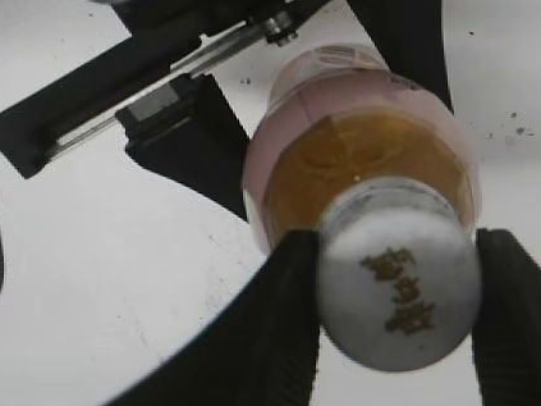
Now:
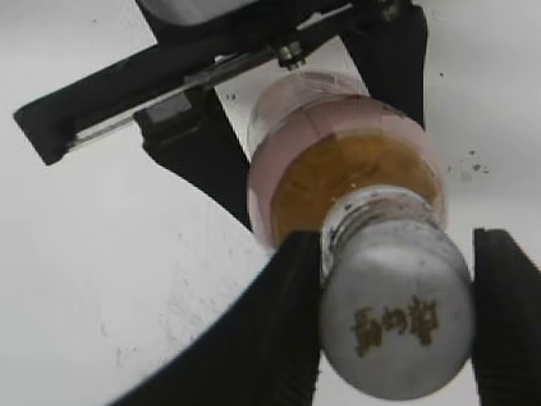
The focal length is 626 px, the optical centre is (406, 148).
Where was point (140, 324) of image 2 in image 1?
[179, 329]
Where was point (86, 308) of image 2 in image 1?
[122, 317]
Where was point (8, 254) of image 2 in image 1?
[35, 269]
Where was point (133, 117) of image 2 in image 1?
[116, 116]
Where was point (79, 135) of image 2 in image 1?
[60, 141]
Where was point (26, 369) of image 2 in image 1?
[69, 384]
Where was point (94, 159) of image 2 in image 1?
[110, 162]
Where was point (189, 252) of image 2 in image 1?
[221, 251]
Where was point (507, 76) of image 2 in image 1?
out of view
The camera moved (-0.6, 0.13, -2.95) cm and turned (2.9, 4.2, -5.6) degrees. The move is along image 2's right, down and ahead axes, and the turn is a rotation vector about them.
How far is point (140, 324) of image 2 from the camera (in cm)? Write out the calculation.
Same point in image 1: (179, 329)
Lens distortion: small
Corrected for the turn = (179, 329) rotated by (-2.9, -4.2, 5.6) degrees = (102, 344)
Shift in x = 102 - 140 = -38 px
Pixels from centre = 102 - 406 = -304 px
Depth = (focal length × move right - pixels from centre × move ahead) / shift = (626 × (-0.6) - (-304) × (-2.95)) / (-38) = (-375.6 - 896.8) / (-38) = -1272.4 / (-38) = 33.5 cm
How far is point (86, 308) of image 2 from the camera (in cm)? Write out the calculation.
Same point in image 1: (122, 317)
Lens distortion: small
Corrected for the turn = (122, 317) rotated by (-2.9, -4.2, 5.6) degrees = (42, 326)
Shift in x = 42 - 86 = -44 px
Pixels from centre = 42 - 406 = -364 px
Depth = (focal length × move right - pixels from centre × move ahead) / shift = (626 × (-0.6) - (-364) × (-2.95)) / (-44) = (-375.6 - 1073.8) / (-44) = -1449.4 / (-44) = 32.9 cm
